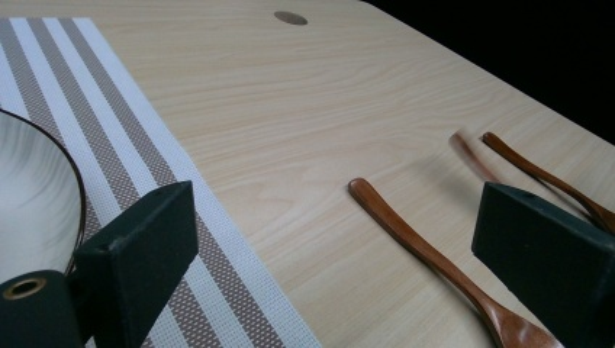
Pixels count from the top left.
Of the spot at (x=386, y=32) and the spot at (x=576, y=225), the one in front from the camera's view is the spot at (x=576, y=225).
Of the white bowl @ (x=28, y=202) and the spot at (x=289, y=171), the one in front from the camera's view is the white bowl @ (x=28, y=202).
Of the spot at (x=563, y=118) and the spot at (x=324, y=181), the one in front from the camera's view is the spot at (x=324, y=181).
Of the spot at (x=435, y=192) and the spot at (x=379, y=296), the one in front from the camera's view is the spot at (x=379, y=296).
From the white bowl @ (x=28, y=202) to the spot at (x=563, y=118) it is 22.5 inches.
